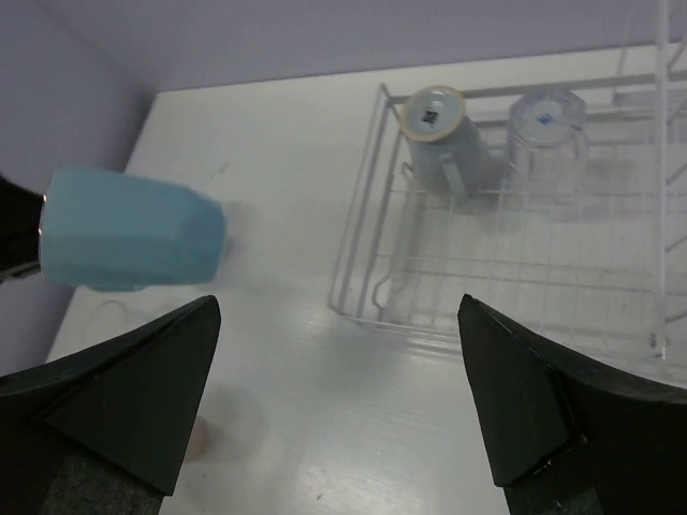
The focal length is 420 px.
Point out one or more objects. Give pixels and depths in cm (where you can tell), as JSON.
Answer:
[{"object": "upturned light blue mug", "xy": [438, 131], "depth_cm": 40.7}, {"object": "held mug", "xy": [129, 241], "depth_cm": 27.4}, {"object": "upturned clear glass", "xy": [545, 127]}, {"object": "rack", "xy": [376, 231], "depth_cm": 55.3}]

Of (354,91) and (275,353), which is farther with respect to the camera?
(354,91)

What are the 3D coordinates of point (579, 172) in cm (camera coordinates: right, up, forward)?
(22.5, 8.2, 41.5)

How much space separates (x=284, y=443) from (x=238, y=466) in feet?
0.229

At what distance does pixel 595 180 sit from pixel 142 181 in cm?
45.7

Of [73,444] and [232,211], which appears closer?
[73,444]

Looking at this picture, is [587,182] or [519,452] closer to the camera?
[519,452]

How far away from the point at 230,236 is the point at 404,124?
1.143 feet

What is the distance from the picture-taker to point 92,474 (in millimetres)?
81

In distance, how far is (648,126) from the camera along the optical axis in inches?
18.42

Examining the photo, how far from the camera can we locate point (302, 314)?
55.5 cm

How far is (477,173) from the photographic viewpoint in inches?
18.30

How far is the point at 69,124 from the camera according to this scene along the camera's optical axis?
0.761 meters

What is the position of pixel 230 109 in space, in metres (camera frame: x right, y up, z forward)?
(-0.220, 0.263, 0.759)

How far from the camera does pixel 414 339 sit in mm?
487

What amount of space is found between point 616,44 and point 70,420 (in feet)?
2.120

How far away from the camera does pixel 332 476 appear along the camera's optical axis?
1.541 ft

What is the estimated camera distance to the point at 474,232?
1.650ft
